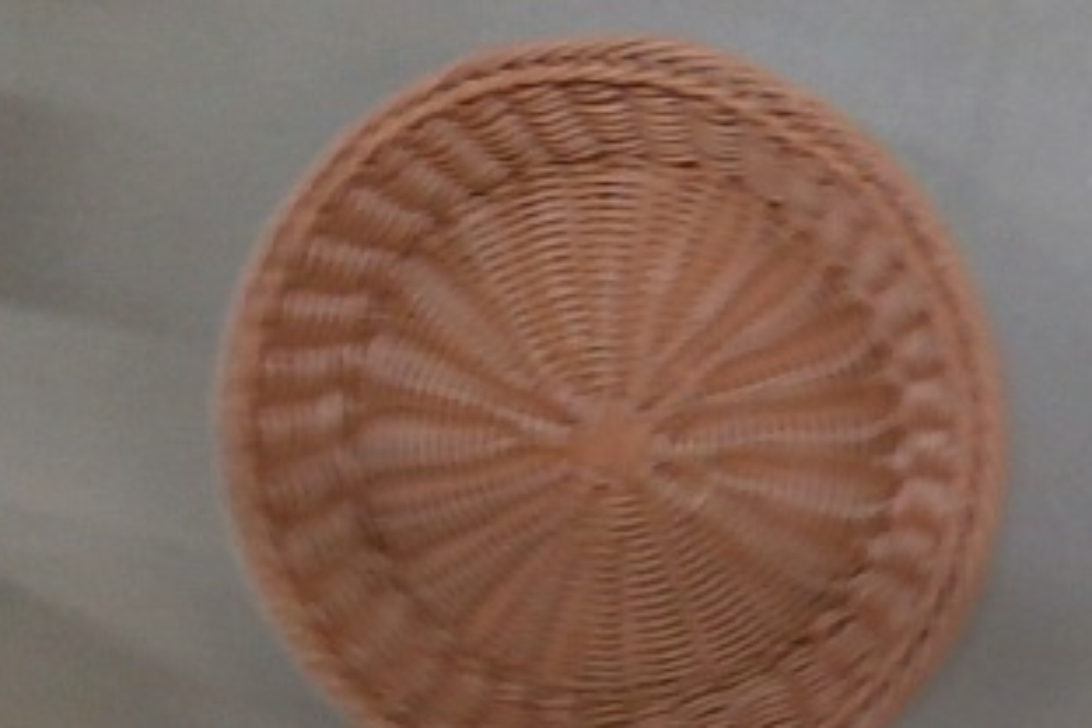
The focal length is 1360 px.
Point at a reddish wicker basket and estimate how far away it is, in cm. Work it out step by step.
Pixel: (614, 425)
Opposite edges: (222, 434), (1002, 434)
Apparent size = 1002 - 222 = 780 px
Physical size ~ 29.0 cm
Depth = focal length * physical size / apparent size = 1360 * 29.0 / 780 = 50.6 cm
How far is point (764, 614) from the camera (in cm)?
55.0
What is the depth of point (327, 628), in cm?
53.4
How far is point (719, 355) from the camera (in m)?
0.53
